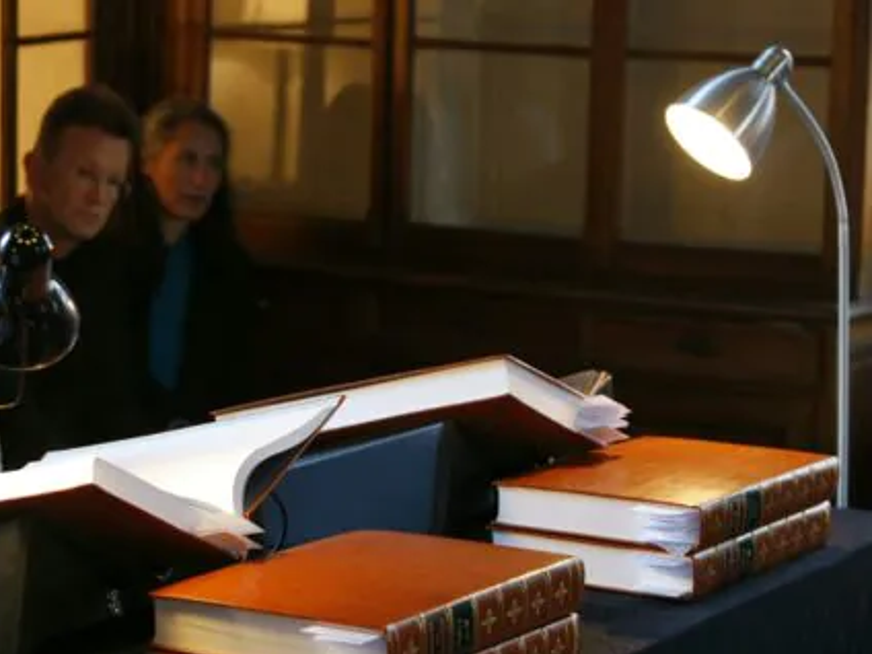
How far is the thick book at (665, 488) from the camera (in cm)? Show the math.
Endpoints: (508, 479), (810, 507)
True size ~ 31.5 cm
Size in the image = sqrt((810 - 508)**2 + (507 - 479)**2) = 303 px
Focal length ~ 4110 px
Depth = focal length * true size / size in the image = 4110 * 31.5 / 303 = 427.3 cm
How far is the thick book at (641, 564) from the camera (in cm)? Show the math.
Endpoints: (491, 538), (832, 515)
True size ~ 35.2 cm
Size in the image = sqrt((832 - 491)**2 + (538 - 515)**2) = 342 px
Depth = focal length * true size / size in the image = 4110 * 35.2 / 342 = 423.0 cm
